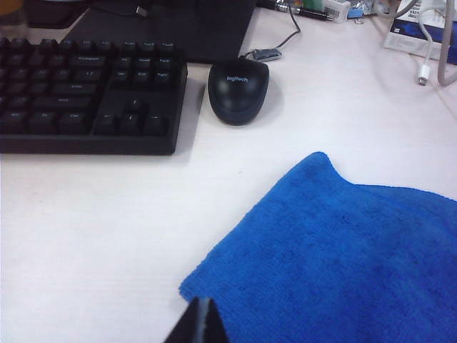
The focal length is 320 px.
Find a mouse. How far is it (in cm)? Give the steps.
Pixel: (238, 88)
Edges: (207, 84), (265, 96)
Span in the image = sqrt((265 - 207)^2 + (96 - 84)^2) = 59 px
Real span: about 5.9 cm
Depth = focal length * real span / span in the image = 320 * 5.9 / 59 = 32.0 cm
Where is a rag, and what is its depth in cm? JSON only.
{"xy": [335, 256], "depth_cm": 19.9}
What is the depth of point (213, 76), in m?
0.324
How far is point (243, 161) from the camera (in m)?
0.284
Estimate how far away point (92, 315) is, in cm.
18.9
